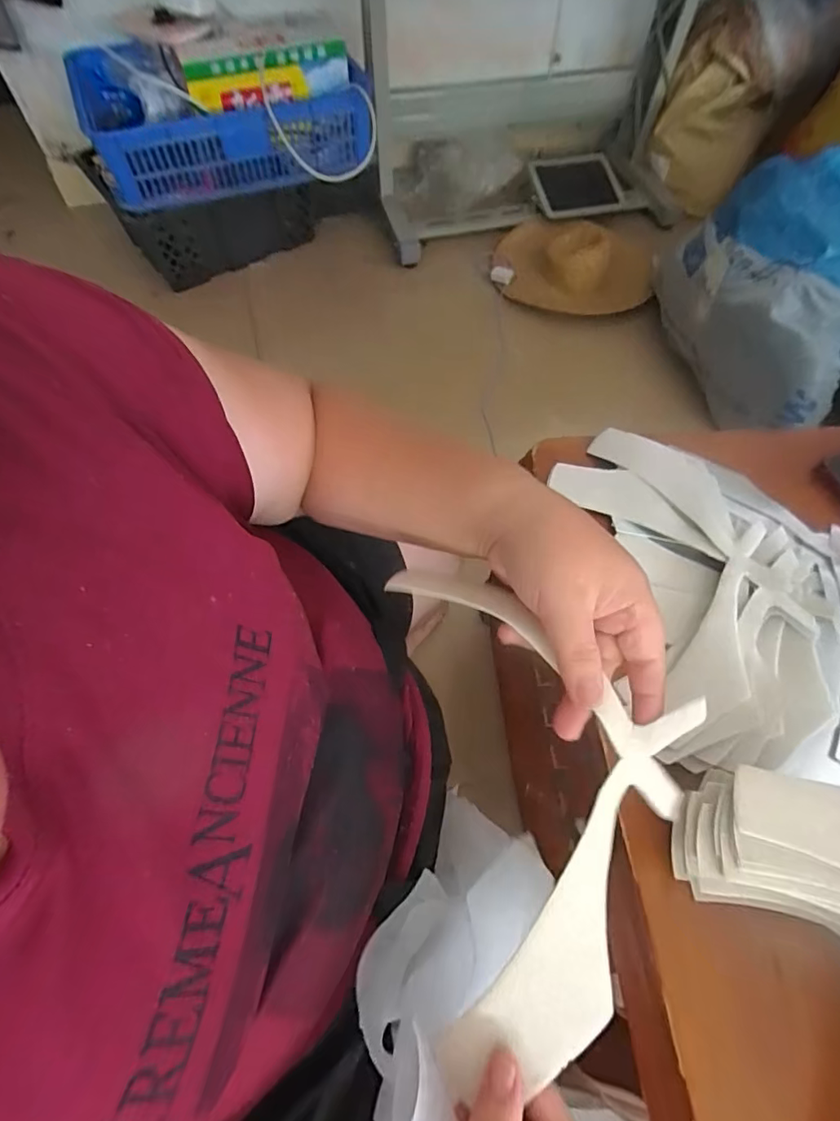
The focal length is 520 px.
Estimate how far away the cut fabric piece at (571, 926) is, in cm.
27.4
